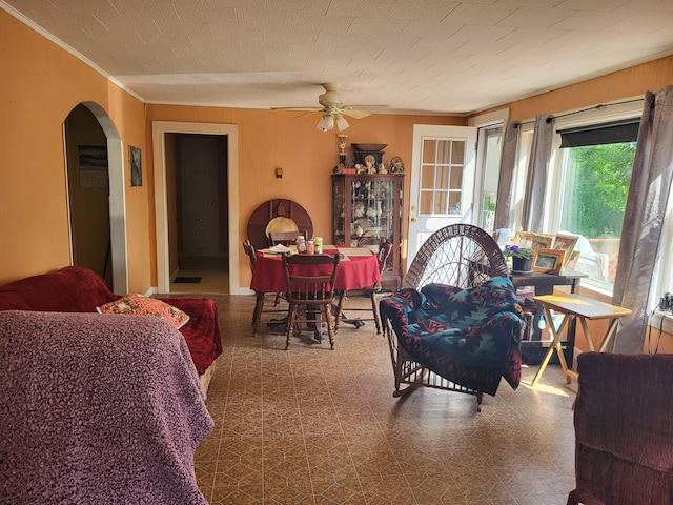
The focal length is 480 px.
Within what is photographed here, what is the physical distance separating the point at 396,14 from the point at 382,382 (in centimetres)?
243

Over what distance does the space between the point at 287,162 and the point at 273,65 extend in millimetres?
2376

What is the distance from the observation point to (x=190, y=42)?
10.7 ft

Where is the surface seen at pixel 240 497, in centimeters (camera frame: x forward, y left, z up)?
(225, 45, -114)

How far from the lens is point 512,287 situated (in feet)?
11.3

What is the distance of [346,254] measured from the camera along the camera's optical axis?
15.5 feet

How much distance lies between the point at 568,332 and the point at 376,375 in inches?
64.8

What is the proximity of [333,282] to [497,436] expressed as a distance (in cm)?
182

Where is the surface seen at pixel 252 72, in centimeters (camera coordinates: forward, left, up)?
(407, 70, 151)

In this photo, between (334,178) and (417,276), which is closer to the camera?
(417,276)

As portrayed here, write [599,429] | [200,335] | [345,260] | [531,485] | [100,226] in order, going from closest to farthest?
[599,429]
[531,485]
[200,335]
[345,260]
[100,226]

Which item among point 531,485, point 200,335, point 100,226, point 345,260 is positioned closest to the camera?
point 531,485

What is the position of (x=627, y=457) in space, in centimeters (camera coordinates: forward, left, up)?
(151, -91, -64)

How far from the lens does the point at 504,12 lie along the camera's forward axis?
8.41 feet

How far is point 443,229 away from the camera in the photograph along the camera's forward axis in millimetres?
3812

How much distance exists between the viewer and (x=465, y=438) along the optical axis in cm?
281

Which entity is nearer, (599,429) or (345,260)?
(599,429)

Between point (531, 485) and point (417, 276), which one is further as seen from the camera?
point (417, 276)

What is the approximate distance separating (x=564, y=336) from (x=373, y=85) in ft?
9.38

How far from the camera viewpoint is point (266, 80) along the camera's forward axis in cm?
439

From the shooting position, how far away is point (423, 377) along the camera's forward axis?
11.2ft

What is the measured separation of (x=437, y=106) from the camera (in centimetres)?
588

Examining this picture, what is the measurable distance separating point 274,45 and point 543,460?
9.86 ft
